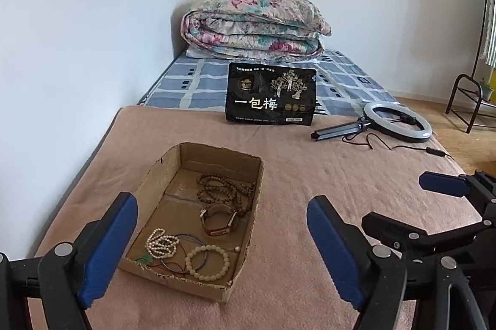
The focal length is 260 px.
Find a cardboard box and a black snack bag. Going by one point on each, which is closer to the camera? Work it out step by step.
Cardboard box: at (170, 205), depth ≈ 42.7 cm
Black snack bag: at (266, 94), depth ≈ 65.7 cm
Compare the depths: 42.7 < 65.7
Answer: cardboard box
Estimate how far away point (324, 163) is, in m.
0.540
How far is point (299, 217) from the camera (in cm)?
41.0
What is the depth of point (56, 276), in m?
0.063
